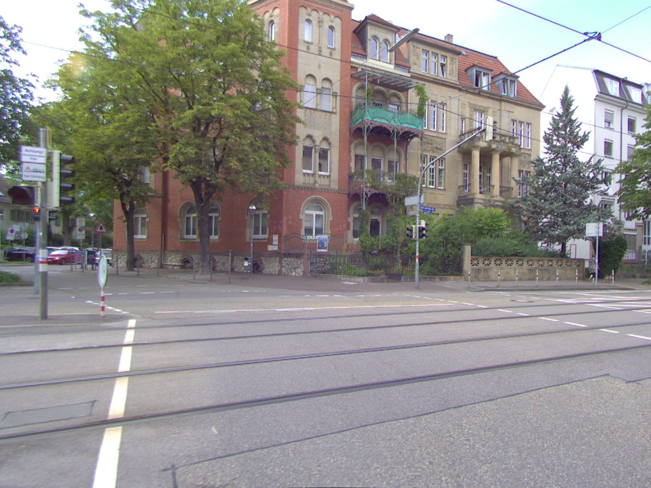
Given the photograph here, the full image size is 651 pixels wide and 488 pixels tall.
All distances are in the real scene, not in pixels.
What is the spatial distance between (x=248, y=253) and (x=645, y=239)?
4240 cm

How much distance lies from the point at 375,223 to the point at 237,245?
35.5 feet

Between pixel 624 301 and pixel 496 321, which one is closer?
pixel 496 321

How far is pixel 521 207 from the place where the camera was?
2869 cm

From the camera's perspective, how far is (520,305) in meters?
11.2

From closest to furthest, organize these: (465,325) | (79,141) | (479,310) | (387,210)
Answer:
(465,325)
(479,310)
(79,141)
(387,210)

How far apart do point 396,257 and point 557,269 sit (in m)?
11.8

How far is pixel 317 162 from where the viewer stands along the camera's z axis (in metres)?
27.9

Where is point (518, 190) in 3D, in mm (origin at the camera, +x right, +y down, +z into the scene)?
(16177, -4283, 33241)

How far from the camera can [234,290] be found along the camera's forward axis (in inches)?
568

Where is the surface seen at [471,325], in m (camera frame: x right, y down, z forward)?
(2.91, 1.57, 7.92)

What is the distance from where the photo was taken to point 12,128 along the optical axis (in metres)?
17.7

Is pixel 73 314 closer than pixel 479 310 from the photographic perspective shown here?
Yes

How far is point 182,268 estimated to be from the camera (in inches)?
999

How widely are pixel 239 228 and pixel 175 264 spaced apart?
21.0 ft

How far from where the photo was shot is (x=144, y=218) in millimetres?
29803

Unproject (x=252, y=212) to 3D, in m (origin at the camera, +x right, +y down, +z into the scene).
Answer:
(-4.75, -2.00, 26.25)

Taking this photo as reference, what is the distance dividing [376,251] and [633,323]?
16.6 metres

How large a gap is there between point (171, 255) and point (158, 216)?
297 cm

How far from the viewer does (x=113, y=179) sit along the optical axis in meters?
27.5

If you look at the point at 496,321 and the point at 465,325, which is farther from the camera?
the point at 496,321

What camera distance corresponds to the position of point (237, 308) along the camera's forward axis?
31.7 ft

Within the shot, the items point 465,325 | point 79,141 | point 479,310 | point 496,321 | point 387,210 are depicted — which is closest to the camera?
point 465,325
